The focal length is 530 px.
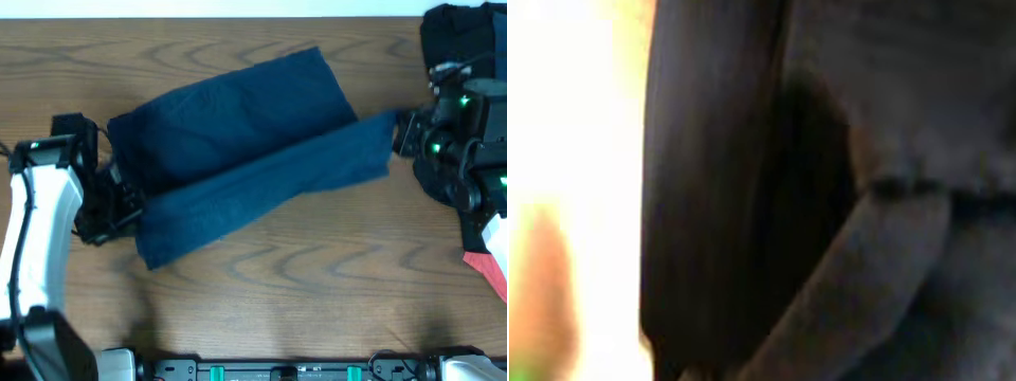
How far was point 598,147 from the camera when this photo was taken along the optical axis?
7.25 inches

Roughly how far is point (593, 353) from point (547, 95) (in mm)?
122

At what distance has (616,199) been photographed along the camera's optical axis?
196 mm

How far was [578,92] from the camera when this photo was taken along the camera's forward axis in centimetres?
17.3

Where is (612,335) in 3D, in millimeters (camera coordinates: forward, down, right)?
(230, 65, -67)

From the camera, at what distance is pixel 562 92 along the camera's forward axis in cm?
17.2

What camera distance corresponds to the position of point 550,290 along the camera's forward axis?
211mm

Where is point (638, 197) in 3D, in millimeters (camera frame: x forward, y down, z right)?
(197, 3, -47)

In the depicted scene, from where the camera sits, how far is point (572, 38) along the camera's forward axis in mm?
164

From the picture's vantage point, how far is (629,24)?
6.52 inches

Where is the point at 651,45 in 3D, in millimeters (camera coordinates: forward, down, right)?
(171, -47, -36)

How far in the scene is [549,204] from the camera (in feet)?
0.627

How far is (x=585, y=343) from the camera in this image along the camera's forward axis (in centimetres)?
22.9
